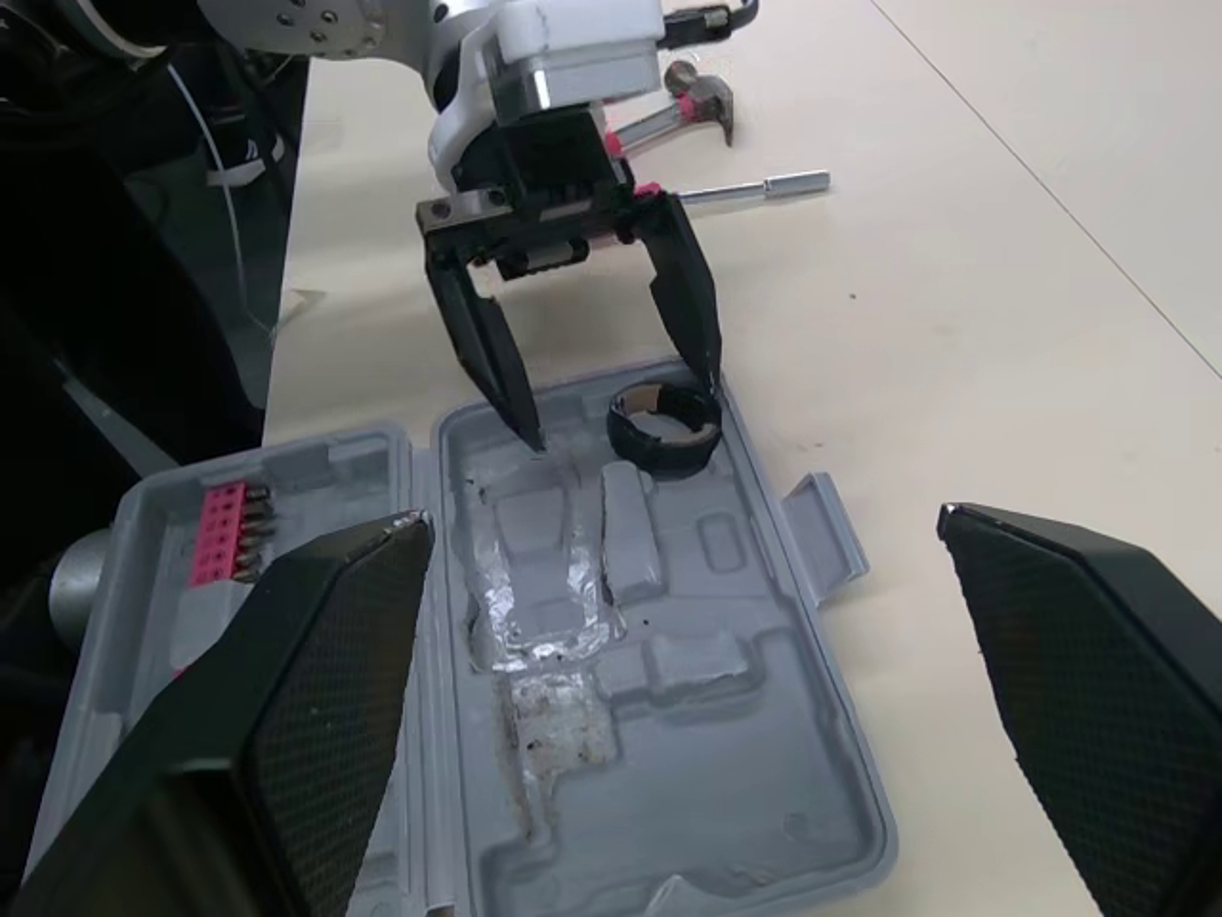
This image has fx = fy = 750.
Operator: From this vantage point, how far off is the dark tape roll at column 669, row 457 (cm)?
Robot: 27.9 centimetres
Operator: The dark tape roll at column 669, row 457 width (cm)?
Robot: 4.4 centimetres
